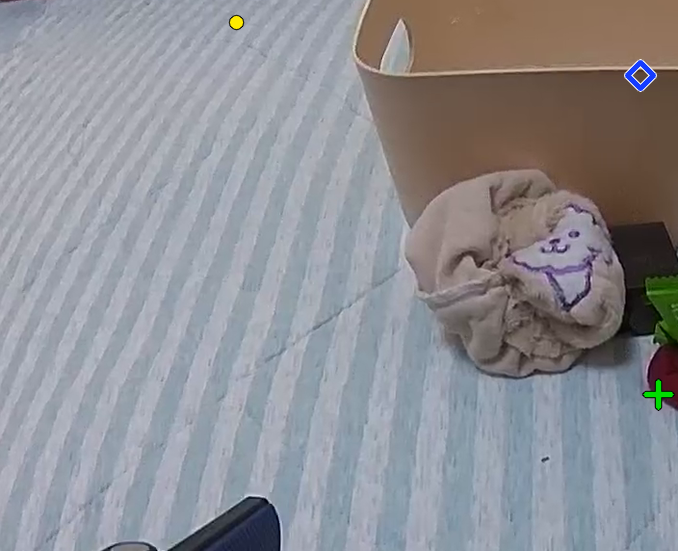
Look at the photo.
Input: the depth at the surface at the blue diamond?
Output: about 264 mm
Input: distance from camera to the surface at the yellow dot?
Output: about 656 mm
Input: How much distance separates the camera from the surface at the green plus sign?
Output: about 281 mm
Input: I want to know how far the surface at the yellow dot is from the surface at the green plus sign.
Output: about 532 mm
